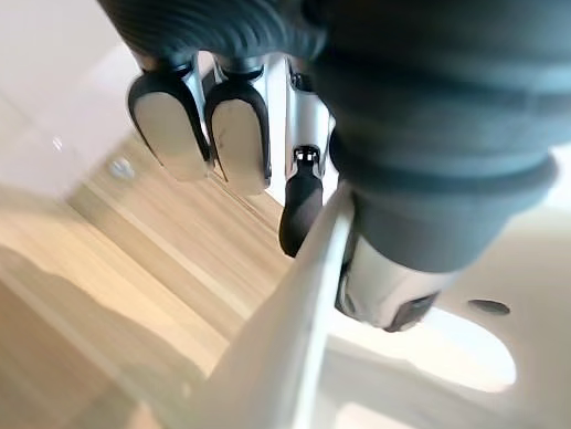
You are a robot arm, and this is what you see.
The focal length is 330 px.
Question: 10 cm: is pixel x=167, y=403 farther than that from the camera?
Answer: No

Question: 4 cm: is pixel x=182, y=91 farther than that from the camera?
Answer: Yes

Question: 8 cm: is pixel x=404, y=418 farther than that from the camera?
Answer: Yes

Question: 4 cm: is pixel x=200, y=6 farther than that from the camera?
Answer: Yes

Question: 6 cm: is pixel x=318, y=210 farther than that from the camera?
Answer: Yes

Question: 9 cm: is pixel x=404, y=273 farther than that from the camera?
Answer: No

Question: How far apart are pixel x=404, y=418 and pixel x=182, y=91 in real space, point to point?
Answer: 19.1 cm

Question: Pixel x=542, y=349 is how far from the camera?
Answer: 19.6 cm

